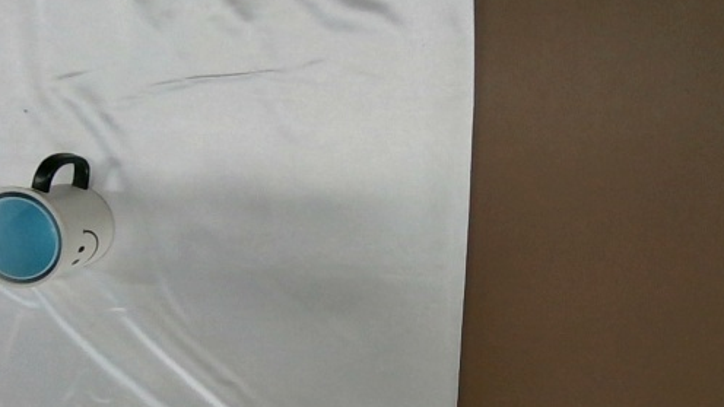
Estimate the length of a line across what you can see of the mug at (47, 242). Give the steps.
True span ≈ 8.3 cm
Edges: (22, 188), (62, 273)
Span in the image = √((62 − 22)² + (273 − 188)²) = 94 px
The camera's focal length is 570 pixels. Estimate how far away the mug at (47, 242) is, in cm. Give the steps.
Depth = focal length × true span / span in the image = 570 × 8.3 / 94 = 50.3 cm
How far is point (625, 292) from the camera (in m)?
0.57
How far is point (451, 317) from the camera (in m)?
0.59
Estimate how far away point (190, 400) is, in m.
0.62
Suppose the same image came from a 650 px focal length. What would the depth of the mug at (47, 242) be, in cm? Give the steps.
Depth = focal length × true span / span in the image = 650 × 8.3 / 94 = 57.4 cm
